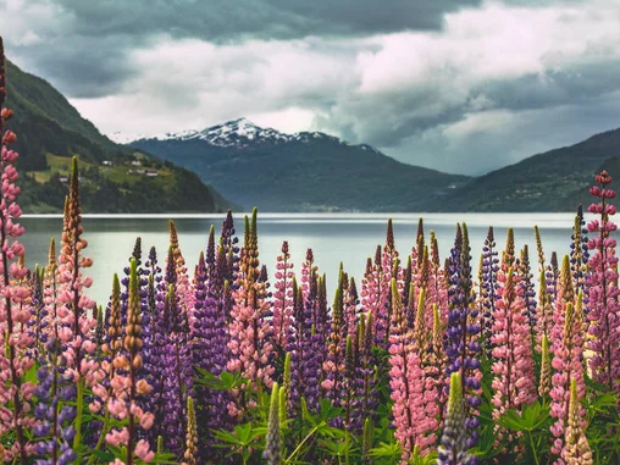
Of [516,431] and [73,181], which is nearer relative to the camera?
[73,181]

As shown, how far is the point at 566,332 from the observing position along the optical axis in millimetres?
7265

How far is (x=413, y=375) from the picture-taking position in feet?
24.7

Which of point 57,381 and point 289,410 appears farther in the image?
point 289,410

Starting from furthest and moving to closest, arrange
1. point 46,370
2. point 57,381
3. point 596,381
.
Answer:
point 596,381 > point 57,381 > point 46,370

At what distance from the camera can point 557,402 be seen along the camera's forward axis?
774 centimetres

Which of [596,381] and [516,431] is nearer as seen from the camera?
[516,431]

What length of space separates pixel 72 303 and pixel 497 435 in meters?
4.88

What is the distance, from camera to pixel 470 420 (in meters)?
7.03

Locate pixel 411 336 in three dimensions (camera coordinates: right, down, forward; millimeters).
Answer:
(1103, 1123, 7511)

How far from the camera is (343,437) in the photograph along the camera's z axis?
305 inches

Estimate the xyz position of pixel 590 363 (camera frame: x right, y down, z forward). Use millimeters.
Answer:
(4126, 1925, 10236)

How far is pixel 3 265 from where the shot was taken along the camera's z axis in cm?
584

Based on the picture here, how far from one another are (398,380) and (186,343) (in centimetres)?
299

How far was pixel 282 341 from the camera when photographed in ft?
39.7

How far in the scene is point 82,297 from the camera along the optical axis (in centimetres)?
643

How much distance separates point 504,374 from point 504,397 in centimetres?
28

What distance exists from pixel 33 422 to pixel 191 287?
10134 millimetres

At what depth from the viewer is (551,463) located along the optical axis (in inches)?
322

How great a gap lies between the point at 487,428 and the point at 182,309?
4.29 metres

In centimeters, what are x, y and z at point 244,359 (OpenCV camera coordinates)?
(-85, 164, 898)

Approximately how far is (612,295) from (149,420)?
805cm

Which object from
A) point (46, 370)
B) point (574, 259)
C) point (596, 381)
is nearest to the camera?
point (46, 370)
